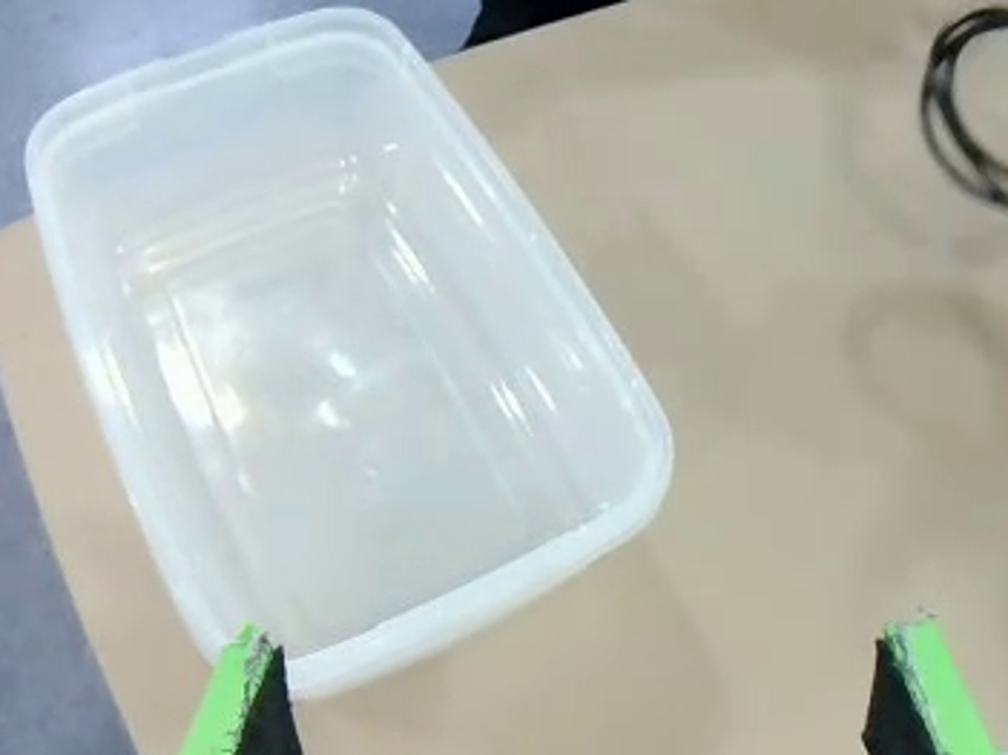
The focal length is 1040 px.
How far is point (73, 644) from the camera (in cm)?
128.0
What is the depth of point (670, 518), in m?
0.54
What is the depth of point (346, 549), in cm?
49.5
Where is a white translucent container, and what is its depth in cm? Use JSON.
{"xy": [386, 423], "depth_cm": 53.2}
